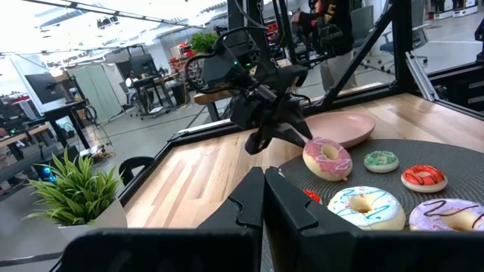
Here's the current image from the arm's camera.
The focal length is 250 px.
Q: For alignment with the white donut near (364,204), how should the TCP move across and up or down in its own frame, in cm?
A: The in-plane displacement from the gripper axis to the white donut near (364,204) amounts to 13.7 cm right and 12.3 cm down.
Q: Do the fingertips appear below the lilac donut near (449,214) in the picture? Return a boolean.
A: False.
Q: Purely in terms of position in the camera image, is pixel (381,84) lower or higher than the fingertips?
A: In the camera image, pixel (381,84) appears higher than the fingertips.
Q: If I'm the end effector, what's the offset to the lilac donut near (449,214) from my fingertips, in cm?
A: The lilac donut near (449,214) is 19.9 cm right, 10.1 cm down and 11.0 cm forward.
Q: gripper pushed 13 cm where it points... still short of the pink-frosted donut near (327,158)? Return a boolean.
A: true
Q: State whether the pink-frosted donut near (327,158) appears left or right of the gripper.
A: From what I can see, right.
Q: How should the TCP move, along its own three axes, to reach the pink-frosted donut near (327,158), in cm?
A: In the tool frame, the offset from the fingertips to the pink-frosted donut near (327,158) is 12.4 cm right, 11.0 cm down and 26.8 cm forward.
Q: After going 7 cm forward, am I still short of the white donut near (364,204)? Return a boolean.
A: true
